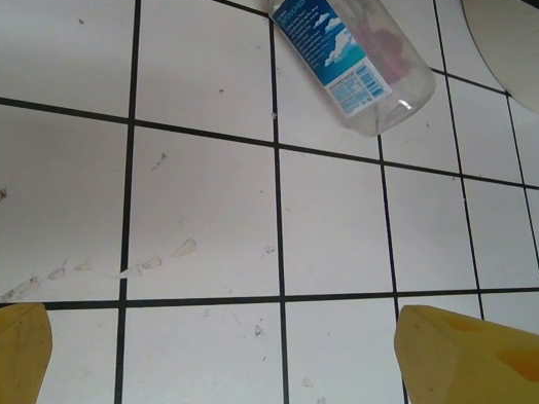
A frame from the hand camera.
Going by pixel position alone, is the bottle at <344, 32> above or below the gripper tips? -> Above.
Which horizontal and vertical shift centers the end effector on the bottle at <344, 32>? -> Right: 0.079 metres, up: 0.039 metres.
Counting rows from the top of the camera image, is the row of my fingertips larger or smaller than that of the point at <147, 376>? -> Smaller.
